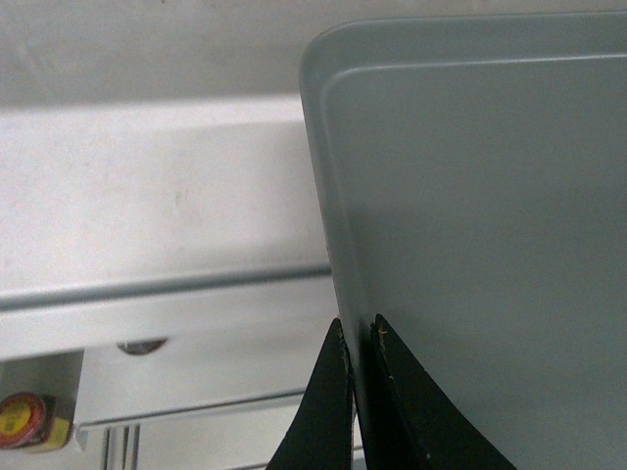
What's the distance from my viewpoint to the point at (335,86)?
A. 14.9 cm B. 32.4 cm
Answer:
A
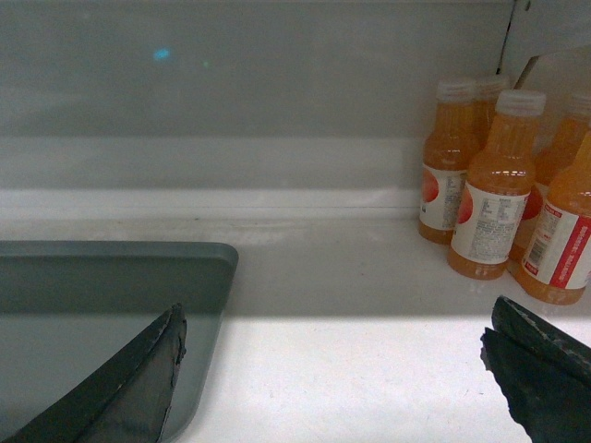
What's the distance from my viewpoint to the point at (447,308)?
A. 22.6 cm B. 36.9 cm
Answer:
B
